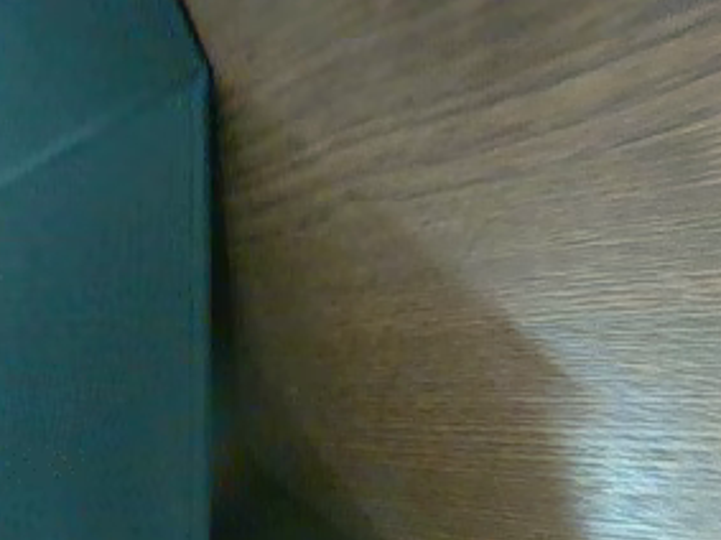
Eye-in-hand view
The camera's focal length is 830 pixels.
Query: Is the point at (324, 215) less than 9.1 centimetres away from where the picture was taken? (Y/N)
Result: N
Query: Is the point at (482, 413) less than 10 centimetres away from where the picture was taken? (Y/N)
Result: N
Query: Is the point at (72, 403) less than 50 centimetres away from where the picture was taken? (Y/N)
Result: Y
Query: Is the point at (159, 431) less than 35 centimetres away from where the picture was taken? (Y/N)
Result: Y
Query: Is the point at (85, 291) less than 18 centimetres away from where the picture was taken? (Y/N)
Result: N
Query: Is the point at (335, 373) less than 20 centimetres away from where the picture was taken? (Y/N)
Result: N
